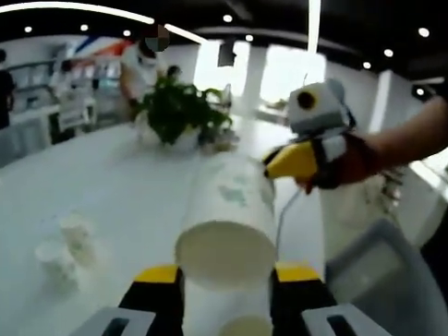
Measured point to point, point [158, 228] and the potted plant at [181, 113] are 17.5 inches apart.
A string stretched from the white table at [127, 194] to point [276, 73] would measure 194.6 inches.
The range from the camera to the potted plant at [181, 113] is 27.0 inches.
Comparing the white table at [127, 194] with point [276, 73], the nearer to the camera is the white table at [127, 194].
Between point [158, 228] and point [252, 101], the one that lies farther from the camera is point [252, 101].
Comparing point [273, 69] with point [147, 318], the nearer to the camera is point [147, 318].
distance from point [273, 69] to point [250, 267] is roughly 204.9 inches
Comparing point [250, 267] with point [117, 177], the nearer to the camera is point [250, 267].
